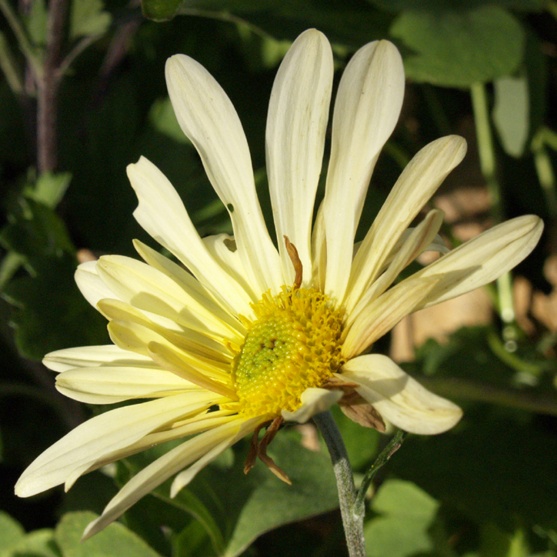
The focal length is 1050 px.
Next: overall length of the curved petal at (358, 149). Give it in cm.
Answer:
3.1 centimetres, roughly.
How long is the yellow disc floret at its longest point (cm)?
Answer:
1.8 centimetres or so.
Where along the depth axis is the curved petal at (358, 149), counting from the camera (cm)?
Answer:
Maybe 12.7 centimetres.
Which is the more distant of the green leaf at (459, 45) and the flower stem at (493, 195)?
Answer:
That would be the flower stem.
